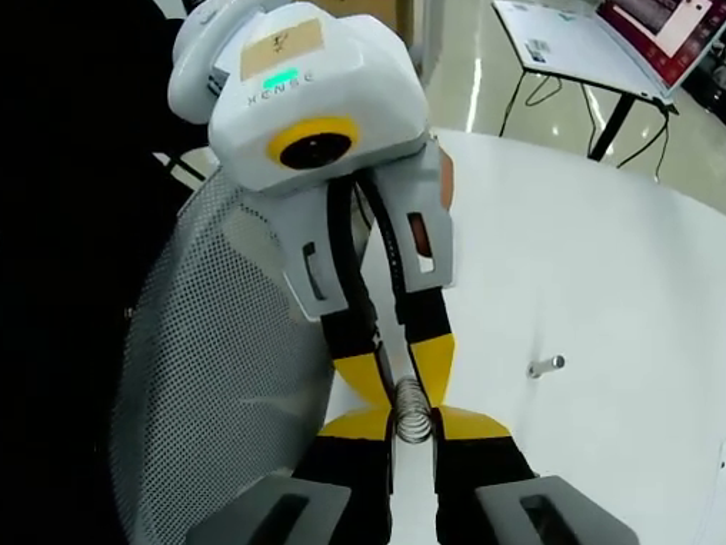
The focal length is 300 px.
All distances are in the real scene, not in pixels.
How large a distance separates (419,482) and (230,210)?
28.6cm

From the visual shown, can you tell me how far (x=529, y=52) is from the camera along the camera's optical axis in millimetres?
285

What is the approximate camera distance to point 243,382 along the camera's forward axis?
23.8 cm

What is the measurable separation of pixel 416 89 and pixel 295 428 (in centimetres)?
31.0

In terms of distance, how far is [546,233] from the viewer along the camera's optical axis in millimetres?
318

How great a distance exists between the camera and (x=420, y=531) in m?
0.20

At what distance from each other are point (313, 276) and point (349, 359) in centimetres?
4.3

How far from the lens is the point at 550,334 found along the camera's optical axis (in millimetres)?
268

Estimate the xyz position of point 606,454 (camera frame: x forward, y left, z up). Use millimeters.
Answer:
(195, -247, -194)

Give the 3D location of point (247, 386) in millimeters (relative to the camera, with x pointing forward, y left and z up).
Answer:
(241, 104, -99)

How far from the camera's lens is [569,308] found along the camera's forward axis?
275mm

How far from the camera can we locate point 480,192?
1.171ft

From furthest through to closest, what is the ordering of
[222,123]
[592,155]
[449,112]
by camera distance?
[449,112] > [592,155] > [222,123]

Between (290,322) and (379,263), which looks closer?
(290,322)

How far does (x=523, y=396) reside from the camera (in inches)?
9.68

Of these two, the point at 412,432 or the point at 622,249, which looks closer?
the point at 412,432

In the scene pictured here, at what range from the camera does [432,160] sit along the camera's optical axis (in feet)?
0.38

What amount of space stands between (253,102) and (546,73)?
1.306 feet

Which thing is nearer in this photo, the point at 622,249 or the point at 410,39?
the point at 622,249

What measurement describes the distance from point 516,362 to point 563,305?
0.09m

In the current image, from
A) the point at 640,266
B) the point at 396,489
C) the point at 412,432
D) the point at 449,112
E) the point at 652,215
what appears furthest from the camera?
the point at 449,112

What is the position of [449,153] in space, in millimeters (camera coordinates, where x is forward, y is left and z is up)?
(393, -118, 169)

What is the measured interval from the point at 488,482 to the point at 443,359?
79mm
